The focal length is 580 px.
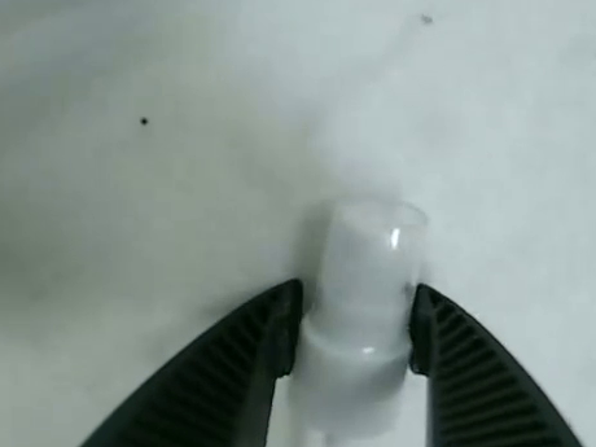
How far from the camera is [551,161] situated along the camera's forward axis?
12.0 cm

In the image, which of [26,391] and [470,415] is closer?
[470,415]

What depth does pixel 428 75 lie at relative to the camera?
0.117 m

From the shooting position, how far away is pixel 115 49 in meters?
0.117

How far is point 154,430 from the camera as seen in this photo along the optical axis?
0.302 feet

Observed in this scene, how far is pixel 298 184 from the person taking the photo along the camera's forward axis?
12.5 cm

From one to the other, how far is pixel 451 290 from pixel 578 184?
36 mm

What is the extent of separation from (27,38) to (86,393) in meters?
0.078

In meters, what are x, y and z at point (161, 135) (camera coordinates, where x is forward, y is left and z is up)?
(0.122, 0.027, 0.018)

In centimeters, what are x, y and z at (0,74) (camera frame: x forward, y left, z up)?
(11.8, 5.6, 2.8)

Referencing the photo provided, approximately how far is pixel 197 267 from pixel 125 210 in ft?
0.063

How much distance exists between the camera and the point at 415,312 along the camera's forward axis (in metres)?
0.126

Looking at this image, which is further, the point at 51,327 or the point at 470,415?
the point at 51,327

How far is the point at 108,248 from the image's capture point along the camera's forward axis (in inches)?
5.11

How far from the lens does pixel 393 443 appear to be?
147 mm

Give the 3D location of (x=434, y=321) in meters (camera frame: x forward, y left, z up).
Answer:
(0.117, -0.028, -0.020)

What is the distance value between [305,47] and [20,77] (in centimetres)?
5.5

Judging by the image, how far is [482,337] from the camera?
0.361ft

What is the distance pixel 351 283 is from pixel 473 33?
0.056m

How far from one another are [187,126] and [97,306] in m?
0.046
